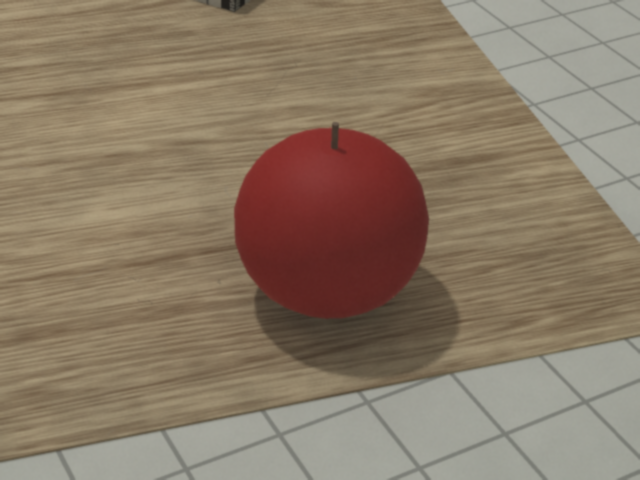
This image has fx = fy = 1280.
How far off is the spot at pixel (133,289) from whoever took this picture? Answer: ~19.7 inches
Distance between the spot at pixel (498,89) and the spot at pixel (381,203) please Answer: ~7.9 inches
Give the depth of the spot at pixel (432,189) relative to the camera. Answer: ~22.0 inches
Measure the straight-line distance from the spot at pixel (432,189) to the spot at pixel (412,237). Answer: ~4.1 inches
